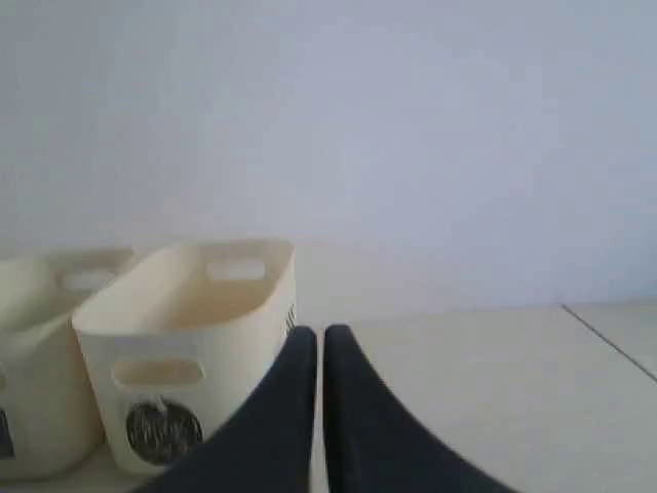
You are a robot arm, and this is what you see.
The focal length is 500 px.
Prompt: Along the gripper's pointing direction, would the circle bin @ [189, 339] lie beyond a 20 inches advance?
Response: no

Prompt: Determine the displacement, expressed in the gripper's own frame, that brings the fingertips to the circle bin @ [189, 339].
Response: left 11 centimeters, then down 16 centimeters, then forward 25 centimeters

